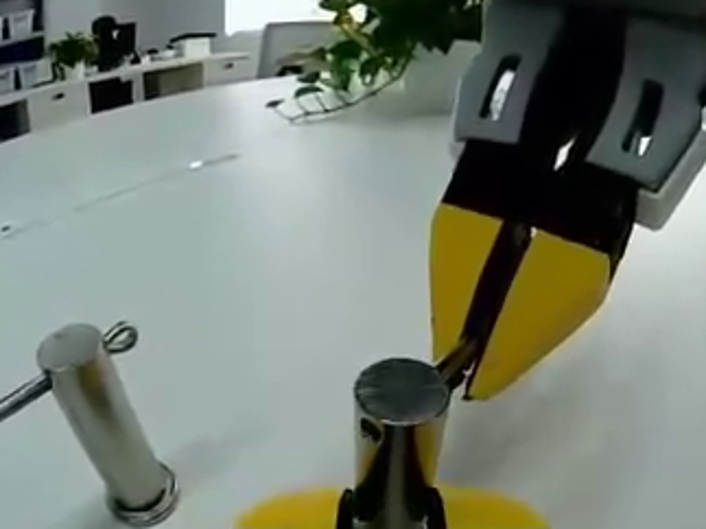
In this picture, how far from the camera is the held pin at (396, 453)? ~85mm
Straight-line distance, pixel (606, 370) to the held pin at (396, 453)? ~148mm
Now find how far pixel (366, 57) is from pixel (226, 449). ~631mm
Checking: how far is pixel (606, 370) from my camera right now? ~186mm
